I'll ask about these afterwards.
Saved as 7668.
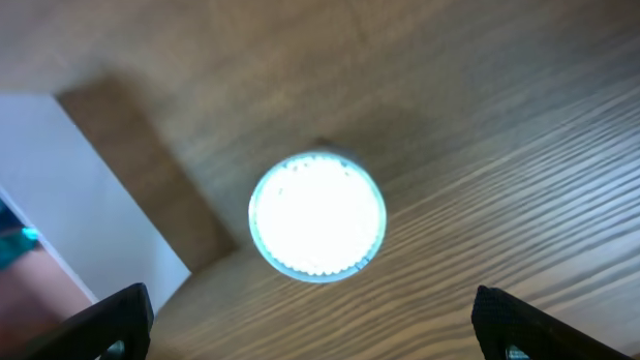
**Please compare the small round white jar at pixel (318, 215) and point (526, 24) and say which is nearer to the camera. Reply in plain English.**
The small round white jar at pixel (318, 215), I think.

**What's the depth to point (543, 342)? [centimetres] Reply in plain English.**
6.8 cm.

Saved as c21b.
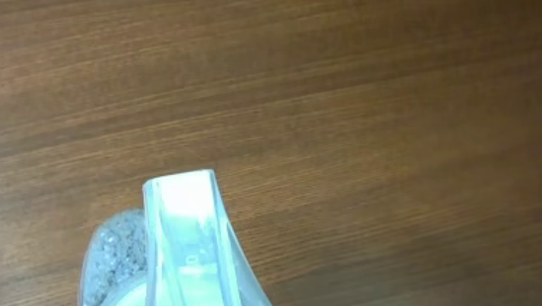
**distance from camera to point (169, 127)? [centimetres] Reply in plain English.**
Roughly 37.5 cm from the viewpoint.

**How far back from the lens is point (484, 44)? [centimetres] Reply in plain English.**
It's roughly 43.6 cm from the lens.

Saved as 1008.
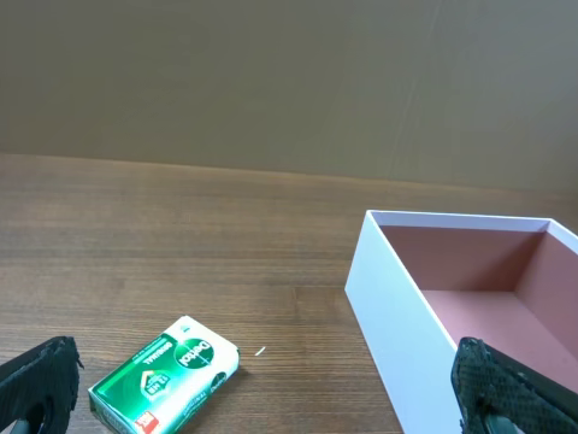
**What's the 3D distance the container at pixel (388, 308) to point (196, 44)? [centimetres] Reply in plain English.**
Roughly 42.4 cm.

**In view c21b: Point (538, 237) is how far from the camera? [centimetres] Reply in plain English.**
The camera is 38.2 cm from point (538, 237).

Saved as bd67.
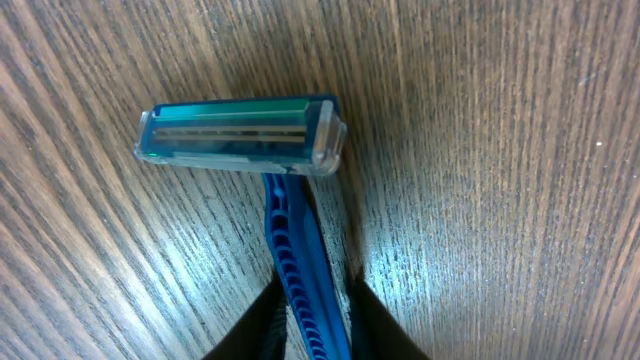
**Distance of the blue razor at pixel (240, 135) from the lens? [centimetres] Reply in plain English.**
That's 5.9 cm.

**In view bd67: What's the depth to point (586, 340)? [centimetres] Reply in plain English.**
11.1 cm or so.

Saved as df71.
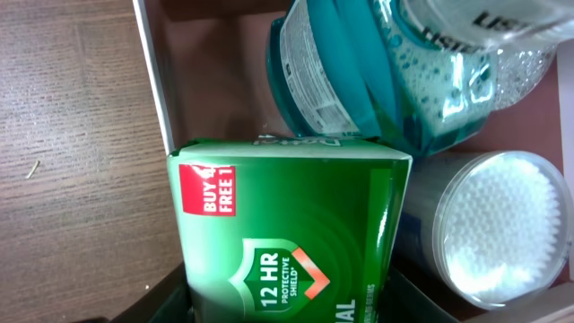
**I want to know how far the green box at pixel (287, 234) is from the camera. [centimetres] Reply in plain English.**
6.4 cm.

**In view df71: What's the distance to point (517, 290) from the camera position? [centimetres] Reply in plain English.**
It's roughly 14.9 cm from the lens.

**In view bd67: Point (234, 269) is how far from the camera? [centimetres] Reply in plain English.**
I'd estimate 9.3 cm.

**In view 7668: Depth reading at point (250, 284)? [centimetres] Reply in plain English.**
It's about 30.2 cm away.

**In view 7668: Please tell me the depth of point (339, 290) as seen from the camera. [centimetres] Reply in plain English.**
About 29.7 cm.

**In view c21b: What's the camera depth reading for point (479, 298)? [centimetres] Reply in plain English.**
Roughly 36.0 cm.

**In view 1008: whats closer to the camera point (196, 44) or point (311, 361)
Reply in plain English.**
point (311, 361)

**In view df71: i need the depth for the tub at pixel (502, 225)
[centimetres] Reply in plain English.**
I'd say 14.3 cm.

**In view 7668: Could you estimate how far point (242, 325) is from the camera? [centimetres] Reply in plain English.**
The depth is 31.1 cm.

